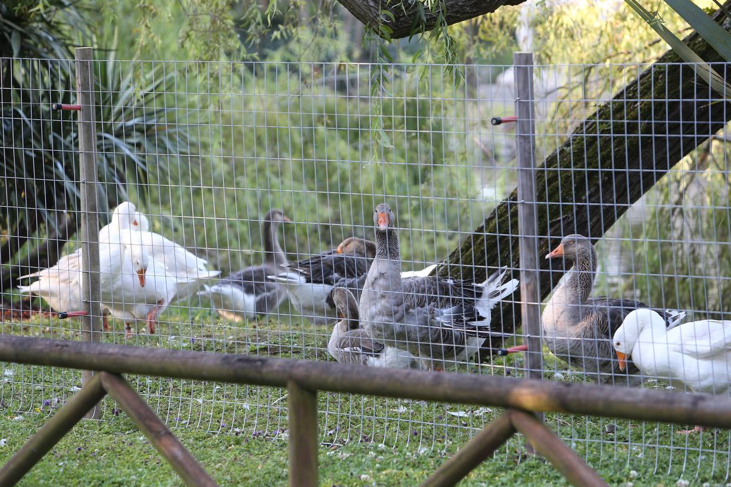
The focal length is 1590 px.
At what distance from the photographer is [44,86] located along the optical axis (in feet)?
53.1

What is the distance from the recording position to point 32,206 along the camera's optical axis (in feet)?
52.7

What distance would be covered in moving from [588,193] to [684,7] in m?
2.52

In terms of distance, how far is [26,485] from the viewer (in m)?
8.09

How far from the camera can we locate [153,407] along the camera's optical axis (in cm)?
1035

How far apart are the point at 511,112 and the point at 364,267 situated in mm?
18503

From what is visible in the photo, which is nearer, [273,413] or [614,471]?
[614,471]

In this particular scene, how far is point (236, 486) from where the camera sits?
313 inches

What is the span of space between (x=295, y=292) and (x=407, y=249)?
1544cm

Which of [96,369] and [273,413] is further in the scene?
[273,413]

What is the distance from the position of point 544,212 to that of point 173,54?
15711mm

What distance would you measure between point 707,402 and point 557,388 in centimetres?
51

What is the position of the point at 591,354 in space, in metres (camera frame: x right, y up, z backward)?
(1.35, -0.67, -9.51)

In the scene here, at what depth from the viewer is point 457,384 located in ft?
16.5

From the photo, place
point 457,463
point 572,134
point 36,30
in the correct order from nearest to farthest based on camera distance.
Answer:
point 457,463 → point 572,134 → point 36,30

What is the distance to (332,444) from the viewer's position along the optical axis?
913 cm

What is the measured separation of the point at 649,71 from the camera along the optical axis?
11.3m

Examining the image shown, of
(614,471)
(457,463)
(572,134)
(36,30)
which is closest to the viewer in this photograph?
(457,463)

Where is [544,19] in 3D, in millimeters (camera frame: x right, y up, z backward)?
(1815, 2274, -16093)

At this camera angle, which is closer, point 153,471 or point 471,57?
point 153,471

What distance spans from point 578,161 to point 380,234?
5.67 ft

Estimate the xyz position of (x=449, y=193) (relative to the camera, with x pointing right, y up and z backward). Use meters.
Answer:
(1.27, 0.76, -24.15)

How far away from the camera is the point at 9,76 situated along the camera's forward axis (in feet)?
57.1
